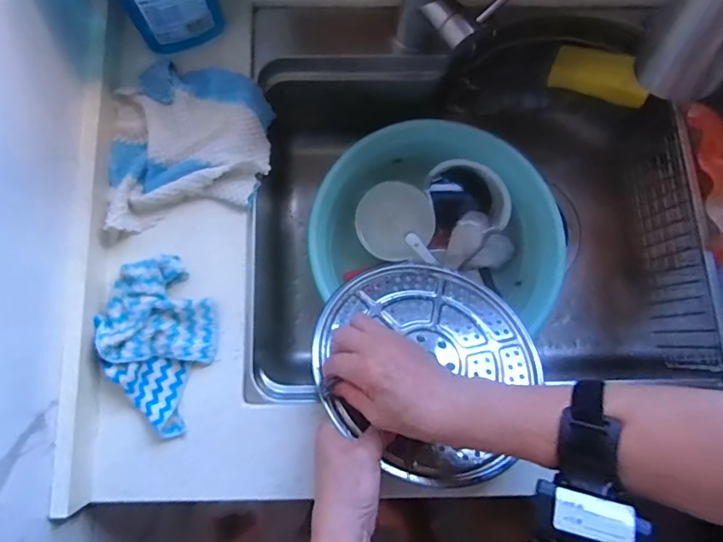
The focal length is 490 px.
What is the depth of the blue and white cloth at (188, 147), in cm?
52.4
